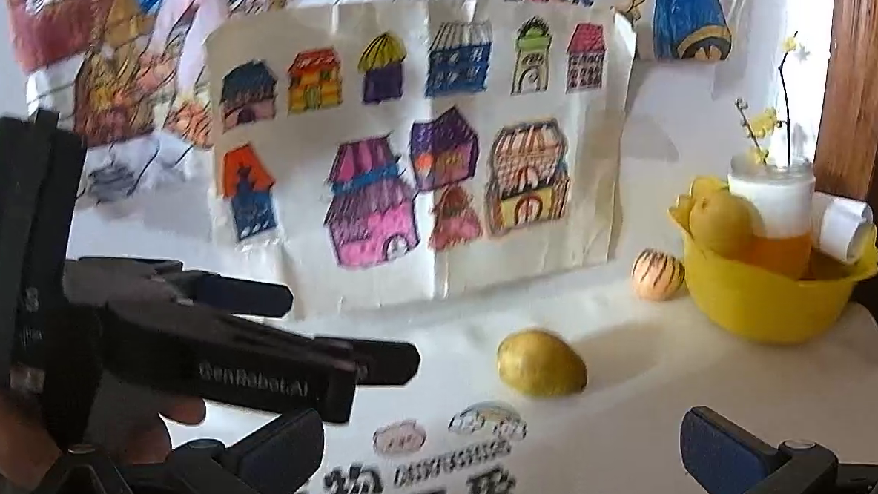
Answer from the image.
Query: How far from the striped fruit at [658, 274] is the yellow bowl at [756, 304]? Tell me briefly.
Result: roughly 11.4 centimetres
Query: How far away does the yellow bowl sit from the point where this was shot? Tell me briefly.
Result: Roughly 44.2 centimetres from the viewpoint.
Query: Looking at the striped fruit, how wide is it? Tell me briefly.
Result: Looks like 5.3 centimetres.
